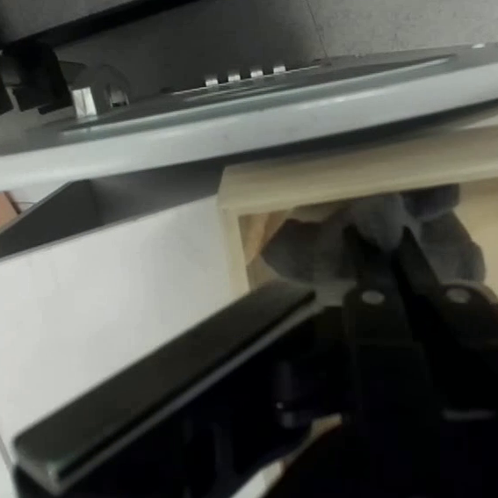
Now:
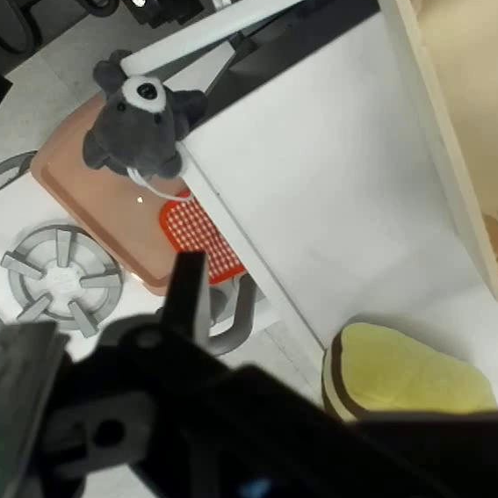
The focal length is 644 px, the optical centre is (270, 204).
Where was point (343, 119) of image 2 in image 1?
[153, 308]
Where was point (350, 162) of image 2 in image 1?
hidden
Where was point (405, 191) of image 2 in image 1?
hidden
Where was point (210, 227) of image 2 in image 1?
hidden
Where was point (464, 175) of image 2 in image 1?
hidden
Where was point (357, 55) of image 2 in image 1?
[185, 236]
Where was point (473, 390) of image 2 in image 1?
out of view
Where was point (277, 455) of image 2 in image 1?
on the gripper
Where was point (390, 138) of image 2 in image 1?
hidden
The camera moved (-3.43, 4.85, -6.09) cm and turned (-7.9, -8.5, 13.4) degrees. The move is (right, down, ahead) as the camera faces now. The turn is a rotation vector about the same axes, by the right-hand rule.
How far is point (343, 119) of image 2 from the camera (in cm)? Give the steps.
Same point in image 1: (153, 308)
Lens distortion: small
Corrected for the turn = (153, 308) rotated by (7.9, 8.5, -13.4) degrees = (266, 231)
Parallax in y = 231 - 119 = 112 px
Pixels from centre = 231 - 204 = 27 px
Depth = (focal length × move down - pixels from centre × move ahead) / parallax = (644 × 4.85 - 27 × (-6.09)) / 112 = (3123.4 - (-164.43)) / 112 = 3287.83 / 112 = 29.4 cm
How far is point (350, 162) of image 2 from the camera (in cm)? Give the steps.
Same point in image 1: hidden, so can't triangulate
Depth ≈ 29.8 cm
